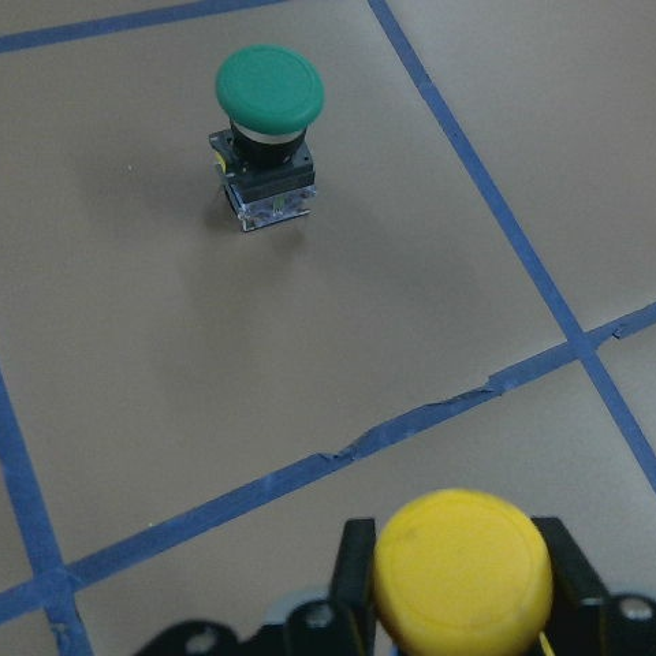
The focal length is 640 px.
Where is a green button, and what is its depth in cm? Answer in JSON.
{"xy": [268, 85], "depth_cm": 22.5}
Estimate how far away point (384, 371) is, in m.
0.280
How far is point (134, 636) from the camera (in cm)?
22.4
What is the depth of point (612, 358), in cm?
30.8
